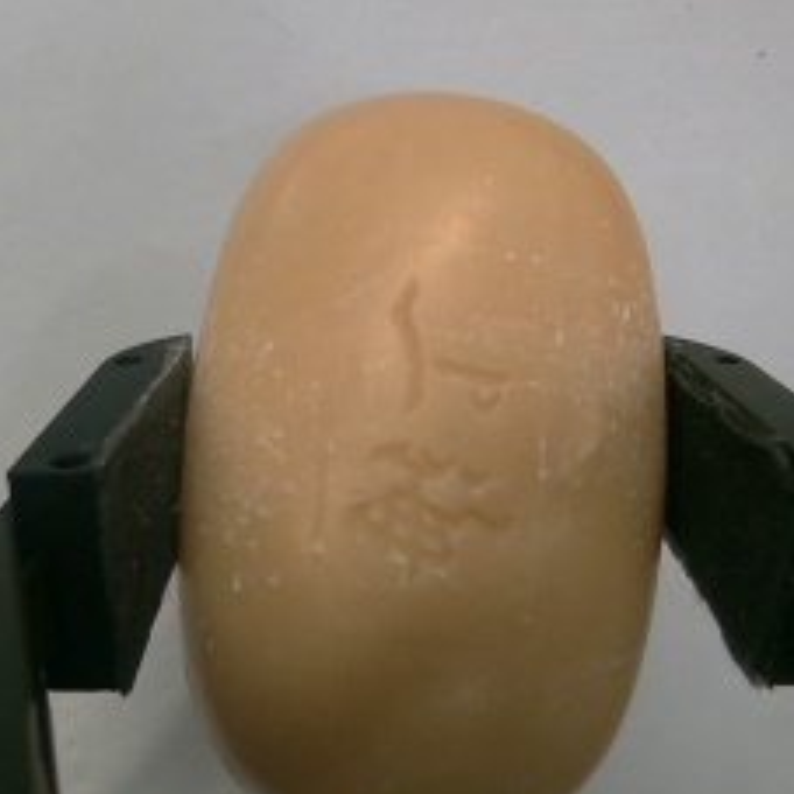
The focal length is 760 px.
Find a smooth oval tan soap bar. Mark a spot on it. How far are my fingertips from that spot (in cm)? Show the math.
Where the fingertips would meet: at (404, 376), depth ~ 10.8 cm
Smooth oval tan soap bar: at (424, 505), depth ~ 7.6 cm
Ahead = object depth - fingertip depth = 7.6 - 10.8 = -3.2 cm
Right of the fingertips ~ 0.1 cm
Down from the fingertips ~ 1.4 cm
Straight-line distance = sqrt(ahead**2 + right**2 + down**2) = sqrt((-3.2)**2 + 0.1**2 + 1.4**2) = 3.5 cm
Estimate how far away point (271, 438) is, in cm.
7.9
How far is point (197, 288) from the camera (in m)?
0.153
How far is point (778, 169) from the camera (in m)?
0.163
